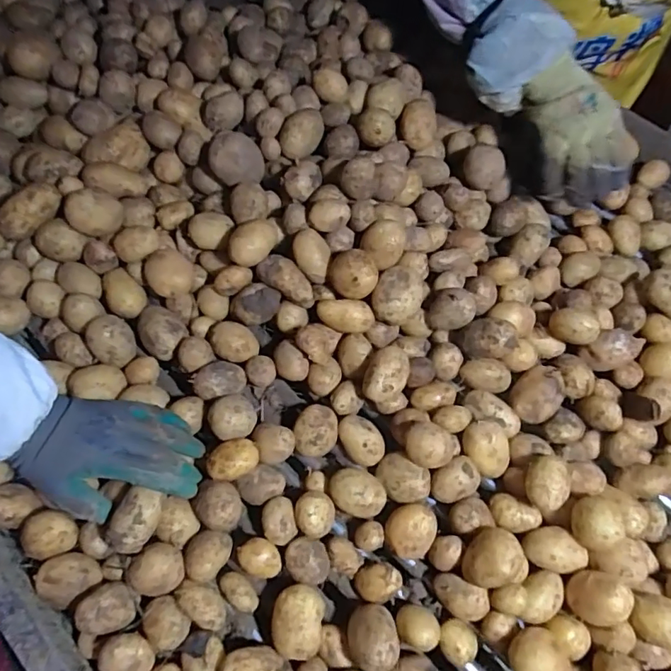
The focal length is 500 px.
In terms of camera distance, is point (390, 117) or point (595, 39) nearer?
point (390, 117)

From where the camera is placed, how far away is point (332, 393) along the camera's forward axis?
0.561 metres

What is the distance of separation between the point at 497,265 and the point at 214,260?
1.126 ft

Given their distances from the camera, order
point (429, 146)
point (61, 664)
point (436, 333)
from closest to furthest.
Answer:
point (61, 664) → point (436, 333) → point (429, 146)

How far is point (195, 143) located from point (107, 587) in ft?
1.690

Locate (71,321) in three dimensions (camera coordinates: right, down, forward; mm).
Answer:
(-299, -16, 563)

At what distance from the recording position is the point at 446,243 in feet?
2.054

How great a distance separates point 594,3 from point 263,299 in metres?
0.615

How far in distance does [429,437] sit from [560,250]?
350 mm

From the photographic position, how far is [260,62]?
708mm

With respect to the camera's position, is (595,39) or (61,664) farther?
(595,39)

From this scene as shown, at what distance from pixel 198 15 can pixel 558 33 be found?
1.570 feet

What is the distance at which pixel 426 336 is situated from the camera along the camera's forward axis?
1.963 feet

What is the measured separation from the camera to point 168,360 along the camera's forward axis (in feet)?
1.913

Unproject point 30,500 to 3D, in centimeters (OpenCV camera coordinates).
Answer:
(-30.2, 16.4, 49.3)

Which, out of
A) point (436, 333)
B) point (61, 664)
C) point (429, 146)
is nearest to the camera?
point (61, 664)

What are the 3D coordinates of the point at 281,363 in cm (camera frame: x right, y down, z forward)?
(-6.2, 3.2, 56.8)

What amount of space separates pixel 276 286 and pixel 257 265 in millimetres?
36

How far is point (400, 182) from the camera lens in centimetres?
59.6

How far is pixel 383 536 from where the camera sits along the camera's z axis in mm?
497

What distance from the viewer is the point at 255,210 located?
23.39 inches

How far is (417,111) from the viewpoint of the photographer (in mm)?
649

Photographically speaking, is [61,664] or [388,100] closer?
[61,664]
